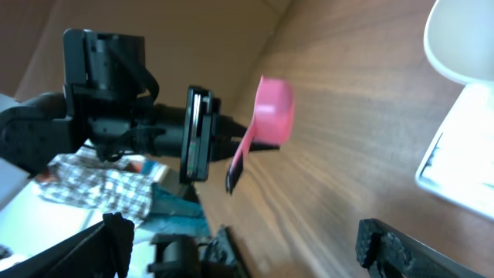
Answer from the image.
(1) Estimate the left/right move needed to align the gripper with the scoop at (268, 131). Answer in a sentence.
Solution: The side offset from the fingertips to the scoop at (268, 131) works out to 2 cm right.
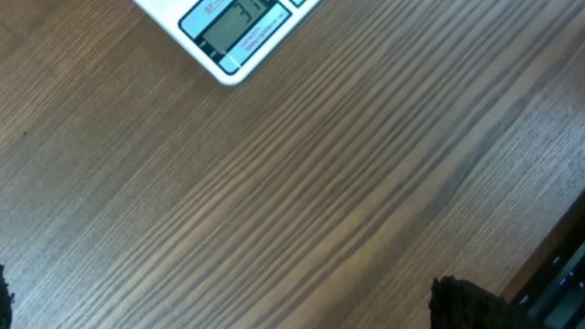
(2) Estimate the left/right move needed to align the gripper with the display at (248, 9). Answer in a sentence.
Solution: The side offset from the fingertips to the display at (248, 9) works out to 1 cm right.
